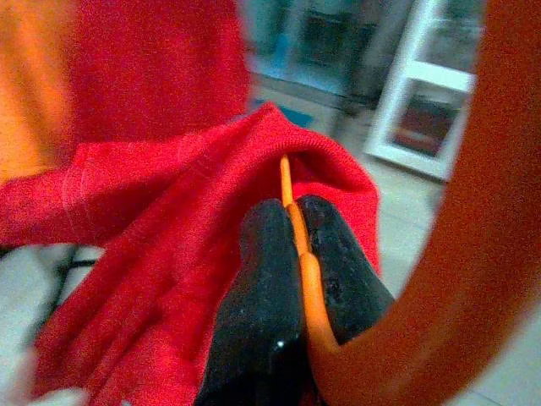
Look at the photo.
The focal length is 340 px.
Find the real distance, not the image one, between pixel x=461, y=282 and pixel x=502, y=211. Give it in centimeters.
1 cm

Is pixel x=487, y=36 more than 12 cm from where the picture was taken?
No

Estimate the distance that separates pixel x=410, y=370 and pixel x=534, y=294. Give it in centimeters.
2 cm

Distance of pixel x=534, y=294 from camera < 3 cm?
No

